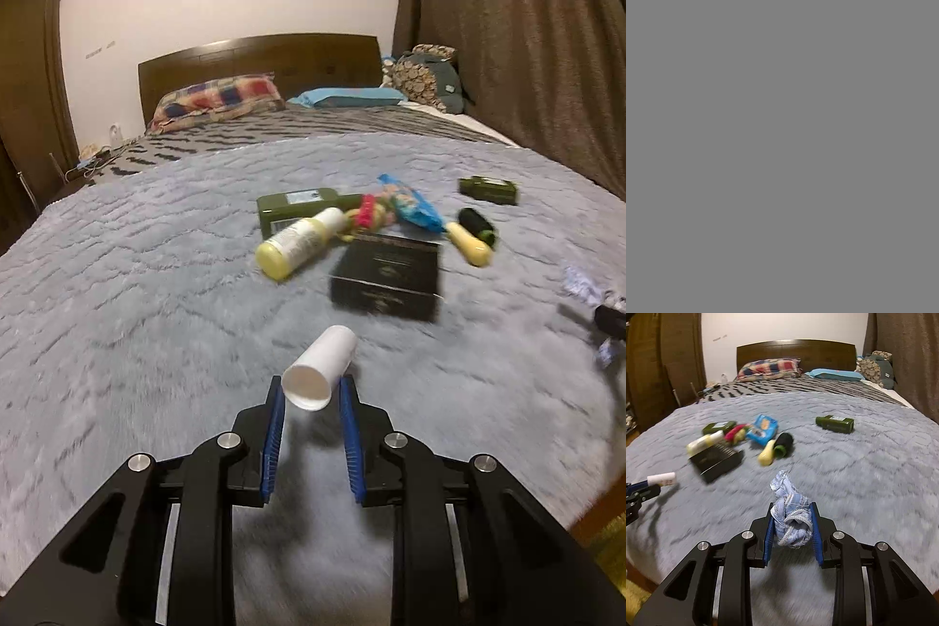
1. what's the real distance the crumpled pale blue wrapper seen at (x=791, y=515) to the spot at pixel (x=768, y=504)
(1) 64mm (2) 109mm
1
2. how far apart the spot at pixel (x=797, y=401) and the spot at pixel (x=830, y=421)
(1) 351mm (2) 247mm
2
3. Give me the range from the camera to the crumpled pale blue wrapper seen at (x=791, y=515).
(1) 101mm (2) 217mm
1
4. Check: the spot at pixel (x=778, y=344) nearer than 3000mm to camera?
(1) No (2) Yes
2
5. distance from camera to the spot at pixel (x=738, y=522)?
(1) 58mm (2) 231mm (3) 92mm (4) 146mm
4
